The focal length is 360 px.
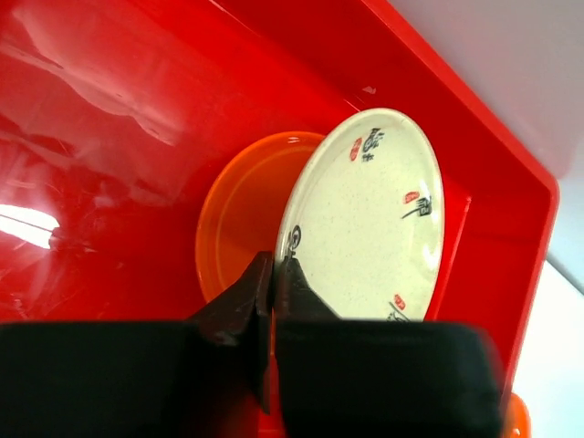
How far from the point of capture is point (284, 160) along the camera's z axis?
0.238 m

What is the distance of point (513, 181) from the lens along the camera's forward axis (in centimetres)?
30.5

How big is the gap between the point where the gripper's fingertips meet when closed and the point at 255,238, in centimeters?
8.6

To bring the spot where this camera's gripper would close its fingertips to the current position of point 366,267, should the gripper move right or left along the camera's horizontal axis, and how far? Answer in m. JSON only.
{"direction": "right", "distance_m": 0.049}

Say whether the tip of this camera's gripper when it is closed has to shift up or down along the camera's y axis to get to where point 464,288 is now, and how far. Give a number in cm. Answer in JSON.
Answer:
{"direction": "down", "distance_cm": 4.6}

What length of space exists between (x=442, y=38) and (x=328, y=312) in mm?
209

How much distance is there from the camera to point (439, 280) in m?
0.348

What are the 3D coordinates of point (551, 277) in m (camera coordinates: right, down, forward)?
(0.348, 0.074, 0.475)

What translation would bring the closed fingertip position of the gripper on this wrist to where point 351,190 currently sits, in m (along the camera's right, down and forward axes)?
(0.037, -0.033, 0.035)

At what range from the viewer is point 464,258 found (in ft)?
1.132

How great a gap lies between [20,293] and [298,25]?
209 mm

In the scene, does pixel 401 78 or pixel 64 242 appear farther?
pixel 401 78

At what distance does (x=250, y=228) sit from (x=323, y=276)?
70 mm

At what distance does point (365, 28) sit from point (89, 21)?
0.148m

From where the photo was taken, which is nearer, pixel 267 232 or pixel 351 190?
pixel 351 190

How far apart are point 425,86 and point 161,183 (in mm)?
176

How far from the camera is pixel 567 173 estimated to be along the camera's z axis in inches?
11.56

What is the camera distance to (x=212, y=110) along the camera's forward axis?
223 millimetres

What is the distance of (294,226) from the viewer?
0.488 feet

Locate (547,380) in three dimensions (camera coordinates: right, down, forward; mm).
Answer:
(350, 217, 485)

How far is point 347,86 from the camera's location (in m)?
0.249

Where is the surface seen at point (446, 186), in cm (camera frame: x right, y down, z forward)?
(14.7, -3.4, 34.0)

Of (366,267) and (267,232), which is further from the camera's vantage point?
(267,232)

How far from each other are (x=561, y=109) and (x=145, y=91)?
0.863 ft

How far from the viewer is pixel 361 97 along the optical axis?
0.843 ft
